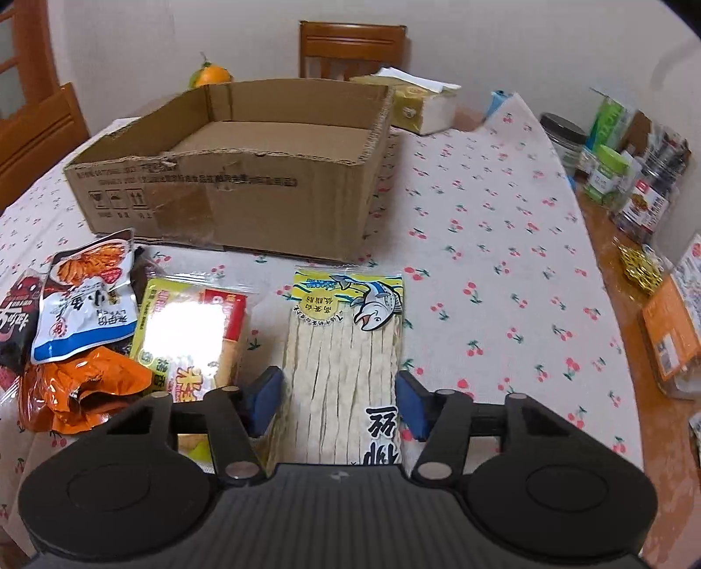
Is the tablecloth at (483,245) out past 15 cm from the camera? yes
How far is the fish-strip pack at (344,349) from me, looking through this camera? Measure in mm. It's roughly 171 mm from the lens.
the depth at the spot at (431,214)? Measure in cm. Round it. I'd estimate 26 cm.
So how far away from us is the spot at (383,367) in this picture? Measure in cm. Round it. That's 16 cm.
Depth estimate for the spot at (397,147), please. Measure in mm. I'd say 351 mm.
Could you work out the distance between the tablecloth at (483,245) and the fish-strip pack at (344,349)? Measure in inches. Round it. About 6 in apart.
